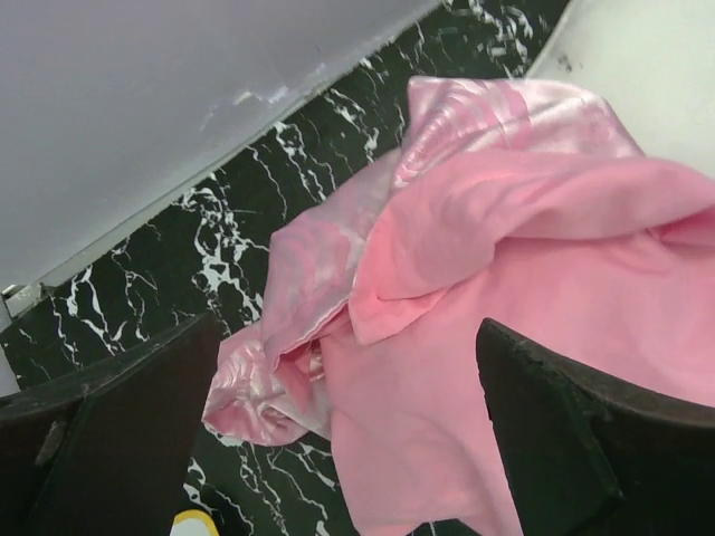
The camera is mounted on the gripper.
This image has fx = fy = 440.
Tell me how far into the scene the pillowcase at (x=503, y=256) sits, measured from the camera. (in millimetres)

About 275 millimetres.

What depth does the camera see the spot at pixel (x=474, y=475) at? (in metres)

About 0.273 metres.

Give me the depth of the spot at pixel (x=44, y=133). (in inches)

About 13.2 inches.

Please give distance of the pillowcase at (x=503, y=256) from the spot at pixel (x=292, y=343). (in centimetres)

About 15.0 centimetres.

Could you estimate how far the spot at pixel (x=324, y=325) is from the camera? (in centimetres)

About 30.4 centimetres.

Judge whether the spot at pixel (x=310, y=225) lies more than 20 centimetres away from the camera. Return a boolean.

True

